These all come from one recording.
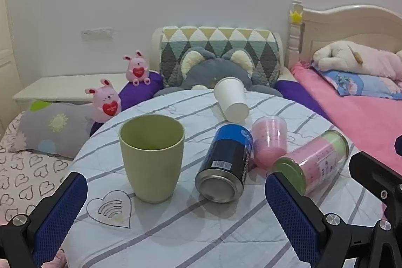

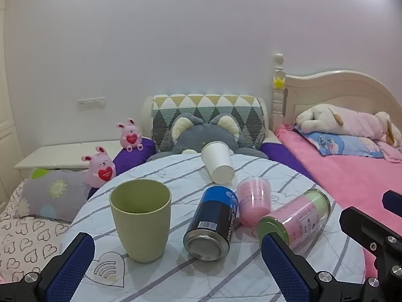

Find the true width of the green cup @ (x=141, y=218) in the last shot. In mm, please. 69 mm.
